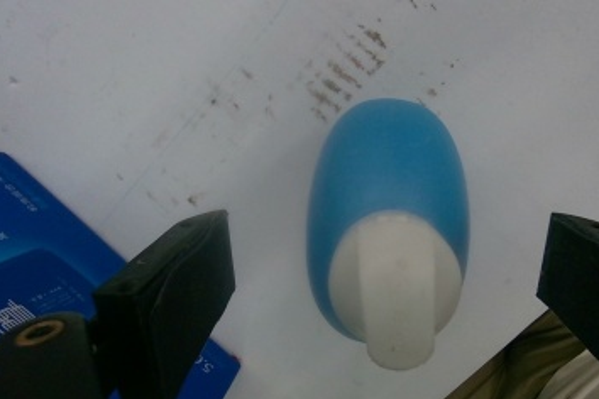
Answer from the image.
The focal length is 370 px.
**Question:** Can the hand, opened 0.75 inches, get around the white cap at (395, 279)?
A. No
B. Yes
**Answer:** A.

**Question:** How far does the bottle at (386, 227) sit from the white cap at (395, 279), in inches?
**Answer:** 0.6 inches

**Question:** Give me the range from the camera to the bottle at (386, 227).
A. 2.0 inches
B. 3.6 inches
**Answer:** B.

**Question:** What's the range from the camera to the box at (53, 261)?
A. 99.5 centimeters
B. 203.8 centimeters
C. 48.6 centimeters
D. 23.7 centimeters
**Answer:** D.

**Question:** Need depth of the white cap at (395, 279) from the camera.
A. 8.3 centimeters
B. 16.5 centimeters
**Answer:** A.

